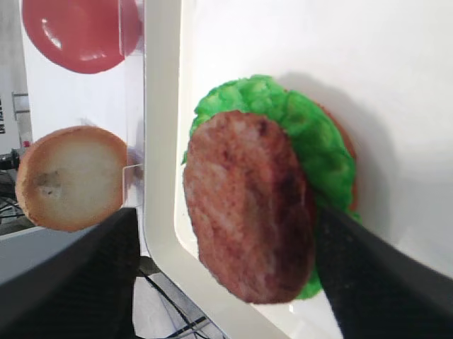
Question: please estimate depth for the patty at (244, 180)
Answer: It's about 0.136 metres away.

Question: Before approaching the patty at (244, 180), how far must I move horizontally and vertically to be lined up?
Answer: 0.007 metres to the right and 0.010 metres up to line up with the patty at (244, 180).

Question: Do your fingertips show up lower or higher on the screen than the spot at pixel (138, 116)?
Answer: The fingertips are lower in the image.

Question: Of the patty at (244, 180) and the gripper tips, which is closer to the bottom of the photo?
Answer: The gripper tips are nearer the bottom of the photo than the patty at (244, 180).

